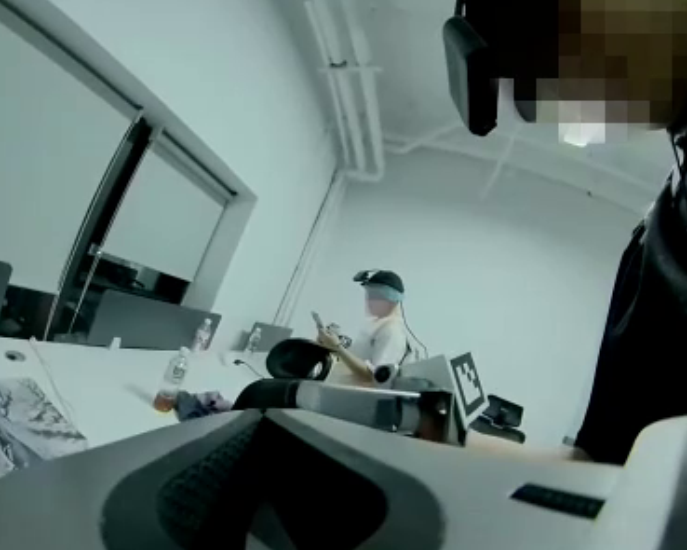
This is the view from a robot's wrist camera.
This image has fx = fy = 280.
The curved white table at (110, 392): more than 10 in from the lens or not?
Yes.
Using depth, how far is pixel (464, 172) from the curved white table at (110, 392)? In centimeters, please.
About 298.6 cm.
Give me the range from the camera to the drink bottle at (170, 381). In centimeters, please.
Its depth is about 70.4 cm.
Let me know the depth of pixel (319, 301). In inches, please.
98.8 in from the camera.
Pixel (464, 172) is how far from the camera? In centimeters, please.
Pixel (464, 172) sits about 260.2 cm away.
